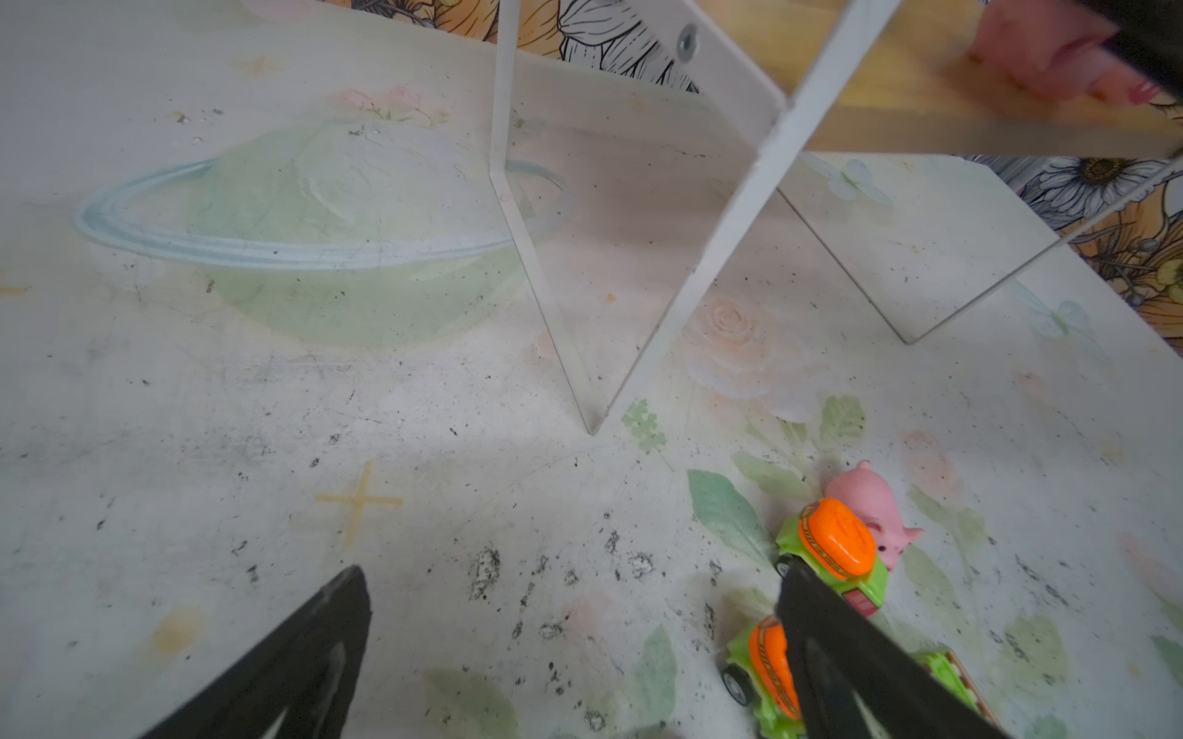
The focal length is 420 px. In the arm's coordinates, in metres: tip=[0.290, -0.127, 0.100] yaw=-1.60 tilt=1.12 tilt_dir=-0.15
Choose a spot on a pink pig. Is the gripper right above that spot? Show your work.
Pink pig: at (860, 488)
Spot straight below the gripper: (516, 634)
Offset right in the picture ≈ 0.171 m
Offset up in the picture ≈ 0.060 m
Picture right, in the arm's axes = (cos(yaw), sin(yaw)) = (cos(-1.60), sin(-1.60)) = (-0.029, -1.000)
Picture up, in the arm's axes = (-sin(yaw), cos(yaw)) = (1.000, -0.029)
Move = offset right × picture right + offset up × picture up = 0.171 × (-0.029, -1.000) + 0.060 × (1.000, -0.029) = (0.055, -0.173) m
Target = tip + move = (0.290, -0.127) + (0.055, -0.173) = (0.345, -0.300) m
Length of the move = √(0.055² + (-0.173)²) = 0.182 m
Lined up (within 0.02 m)? 0.182 ≥ 0.02, so no
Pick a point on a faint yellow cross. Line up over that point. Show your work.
Faint yellow cross: at (359, 499)
Spot straight below the gripper: (516, 634)
Offset right in the picture ≈ -0.070 m
Offset up in the picture ≈ 0.044 m
Picture right, in the arm's axes = (cos(yaw), sin(yaw)) = (cos(-1.60), sin(-1.60)) = (-0.029, -1.000)
Picture up, in the arm's axes = (-sin(yaw), cos(yaw)) = (1.000, -0.029)
Move = offset right × picture right + offset up × picture up = -0.070 × (-0.029, -1.000) + 0.044 × (1.000, -0.029) = (0.046, 0.069) m
Target = tip + move = (0.290, -0.127) + (0.046, 0.069) = (0.336, -0.058) m
Length of the move = √(0.046² + 0.069²) = 0.083 m
Already lined up (within 0.02 m)? 0.083 ≥ 0.02, so no
